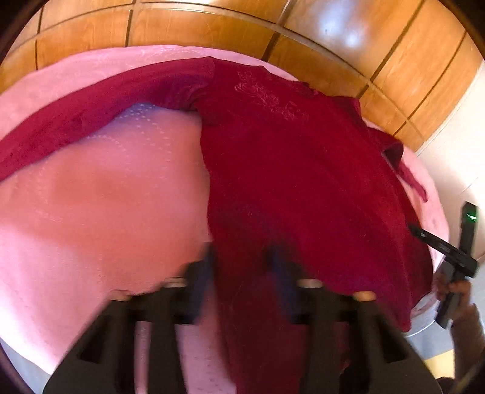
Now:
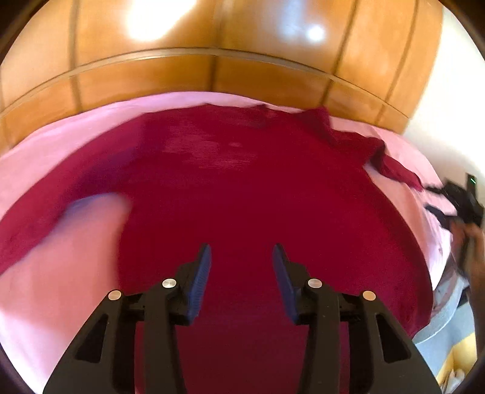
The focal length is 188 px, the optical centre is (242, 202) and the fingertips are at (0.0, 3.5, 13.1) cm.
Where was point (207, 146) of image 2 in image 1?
[270, 97]
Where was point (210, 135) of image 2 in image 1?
[271, 91]
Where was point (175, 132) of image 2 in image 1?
[242, 78]
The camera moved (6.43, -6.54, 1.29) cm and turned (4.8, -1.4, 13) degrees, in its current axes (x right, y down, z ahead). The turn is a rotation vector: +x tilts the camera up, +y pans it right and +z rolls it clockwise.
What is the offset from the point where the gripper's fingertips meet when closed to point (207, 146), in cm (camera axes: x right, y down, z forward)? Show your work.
Same point in image 1: (270, 97)
Lens distortion: significant, but it mostly cancels in the depth
Corrected for the turn = (270, 97) rotated by (-4.8, 1.4, -13) degrees = (252, 113)
Parallax in x = 252 − 207 = 45 px
Pixels from centre = 252 − 242 = 10 px
Depth = (focal length × move right − pixels from centre × move ahead) / parallax = (188 × 6.43 − 10 × 1.29) / 45 = (1208.84 − 12.9) / 45 = 1195.94 / 45 = 26.6 cm
Right of the camera ≈ -5.2 cm
Down from the camera ≈ -8.3 cm
Offset = (right, down, depth) − fingertips = (-5.2, -8.3, 26.6) − (0.0, 3.5, 13.1) = (-5.2, -11.8, 13.5) cm
Is that point where the fingertips would close? no
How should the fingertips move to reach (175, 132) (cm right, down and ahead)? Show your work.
Same point in image 1: (242, 78)
Lens distortion: significant, but it mostly cancels in the depth
Corrected for the turn = (242, 78) rotated by (-4.8, 1.4, -13) degrees = (222, 102)
Parallax in x = 222 − 175 = 47 px
Pixels from centre = 222 − 242 = -20 px
Depth = (focal length × move right − pixels from centre × move ahead) / parallax = (188 × 6.43 − (-20) × 1.29) / 47 = (1208.84 − (-25.8)) / 47 = 1234.64 / 47 = 26.3 cm
Right of the camera ≈ -10.5 cm
Down from the camera ≈ -10.8 cm
Offset = (right, down, depth) − fingertips = (-10.5, -10.8, 26.3) − (0.0, 3.5, 13.1) = (-10.5, -14.3, 13.2) cm
Is that point where the fingertips would close? no
